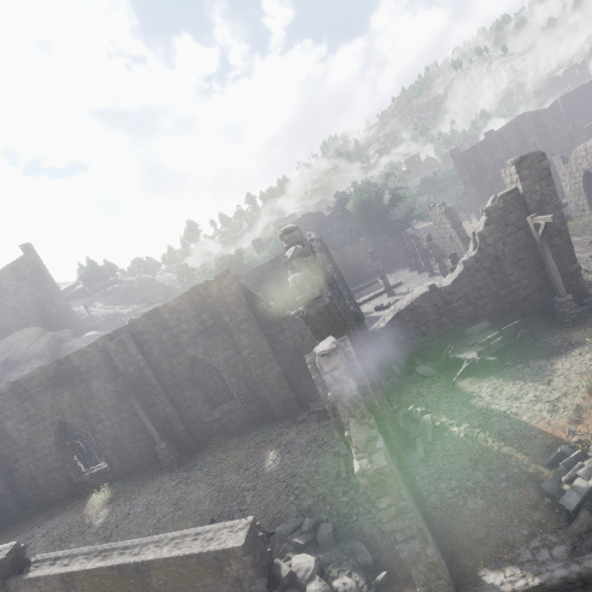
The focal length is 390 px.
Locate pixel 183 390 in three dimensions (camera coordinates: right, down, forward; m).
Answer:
(-5.35, 4.62, 18.84)

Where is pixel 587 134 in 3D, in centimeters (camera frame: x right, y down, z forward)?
(3693, -2026, 4738)

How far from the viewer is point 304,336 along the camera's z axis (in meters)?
18.0

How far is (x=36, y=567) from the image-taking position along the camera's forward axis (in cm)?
1008

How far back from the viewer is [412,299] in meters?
17.4

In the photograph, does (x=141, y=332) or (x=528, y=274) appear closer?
(x=528, y=274)

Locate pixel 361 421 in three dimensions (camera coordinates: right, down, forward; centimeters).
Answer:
(129, 249, 737)

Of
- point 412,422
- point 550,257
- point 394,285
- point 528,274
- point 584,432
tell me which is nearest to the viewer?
point 584,432

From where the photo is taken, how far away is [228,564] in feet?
27.9

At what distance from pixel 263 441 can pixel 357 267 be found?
32.7 m

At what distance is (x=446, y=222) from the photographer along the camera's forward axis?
28695 millimetres

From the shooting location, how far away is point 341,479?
11707 millimetres

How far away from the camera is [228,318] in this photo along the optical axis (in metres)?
17.7

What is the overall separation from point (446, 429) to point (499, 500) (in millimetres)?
3018

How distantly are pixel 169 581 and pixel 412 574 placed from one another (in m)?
5.70

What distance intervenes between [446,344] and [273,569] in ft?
39.8

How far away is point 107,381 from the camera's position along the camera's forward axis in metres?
19.1

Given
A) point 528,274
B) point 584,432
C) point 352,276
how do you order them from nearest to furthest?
point 584,432
point 528,274
point 352,276

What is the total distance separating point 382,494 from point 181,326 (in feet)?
45.0

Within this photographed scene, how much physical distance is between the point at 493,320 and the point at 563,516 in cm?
1068

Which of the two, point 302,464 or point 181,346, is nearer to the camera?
point 302,464

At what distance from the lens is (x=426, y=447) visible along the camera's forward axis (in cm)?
1119

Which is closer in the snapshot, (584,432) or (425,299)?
(584,432)
